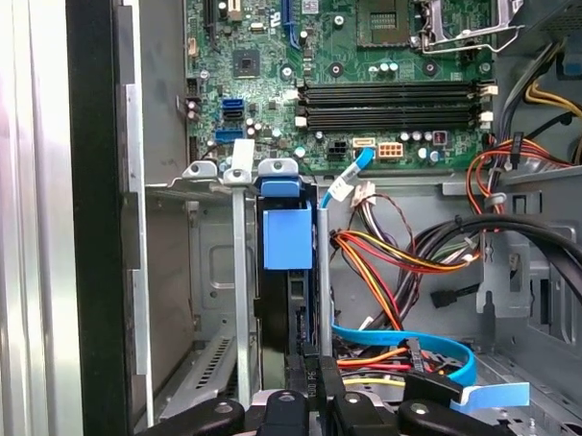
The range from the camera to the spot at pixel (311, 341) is 0.17 metres.
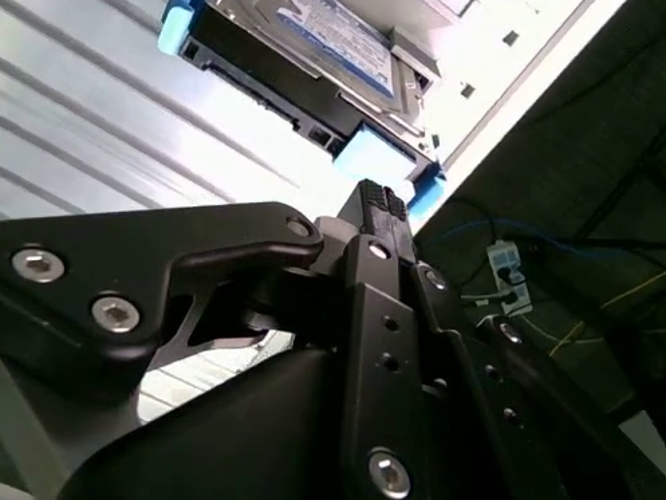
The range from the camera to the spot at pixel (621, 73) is 1.12 metres.
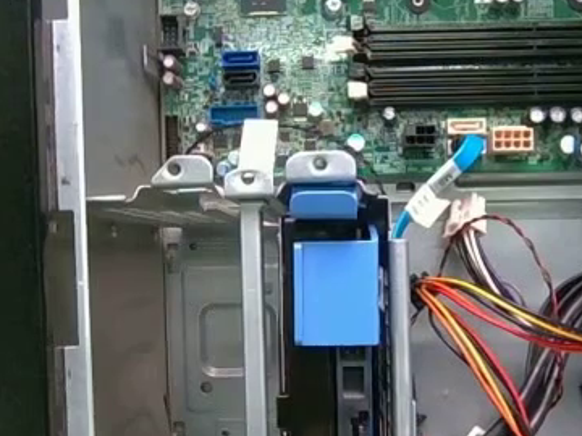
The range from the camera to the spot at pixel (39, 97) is 0.15 metres.
